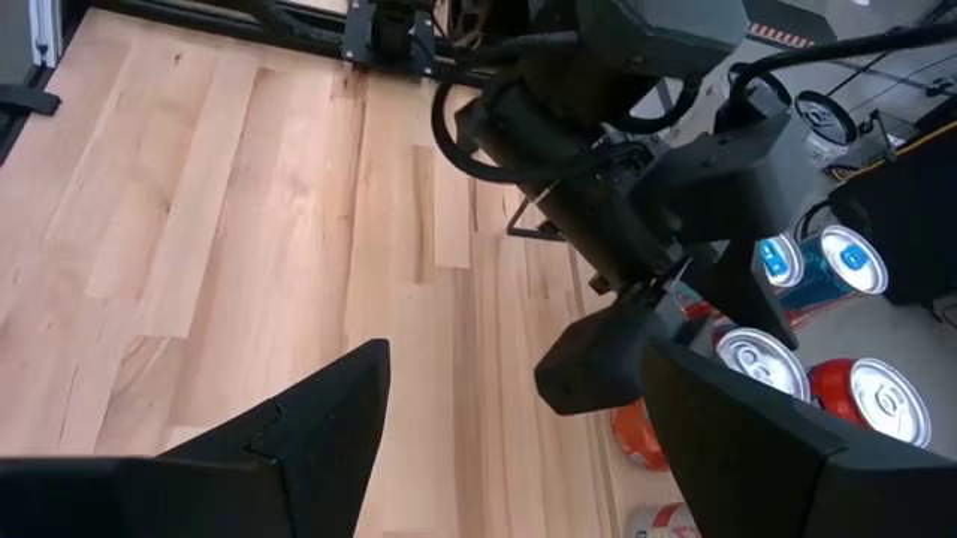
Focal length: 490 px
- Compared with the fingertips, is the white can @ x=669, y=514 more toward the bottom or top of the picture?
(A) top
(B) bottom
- (B)
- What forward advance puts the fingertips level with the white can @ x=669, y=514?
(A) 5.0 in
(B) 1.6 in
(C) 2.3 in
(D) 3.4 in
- (A)
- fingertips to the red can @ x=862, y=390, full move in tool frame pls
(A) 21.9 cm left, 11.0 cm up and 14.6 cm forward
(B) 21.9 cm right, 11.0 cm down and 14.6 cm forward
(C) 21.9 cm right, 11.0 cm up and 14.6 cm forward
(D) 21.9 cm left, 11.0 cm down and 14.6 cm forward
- (B)
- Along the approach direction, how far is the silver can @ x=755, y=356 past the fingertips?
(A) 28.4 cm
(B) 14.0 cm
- (B)
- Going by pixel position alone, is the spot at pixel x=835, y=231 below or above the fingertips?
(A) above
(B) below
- (A)
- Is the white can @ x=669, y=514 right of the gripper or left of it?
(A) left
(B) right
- (B)
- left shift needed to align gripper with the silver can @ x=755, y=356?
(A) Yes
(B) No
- (B)
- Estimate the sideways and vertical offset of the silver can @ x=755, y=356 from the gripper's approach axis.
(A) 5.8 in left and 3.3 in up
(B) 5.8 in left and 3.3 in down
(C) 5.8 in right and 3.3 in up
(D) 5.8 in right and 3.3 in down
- (D)
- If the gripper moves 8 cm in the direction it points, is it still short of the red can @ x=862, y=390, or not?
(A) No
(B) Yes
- (B)
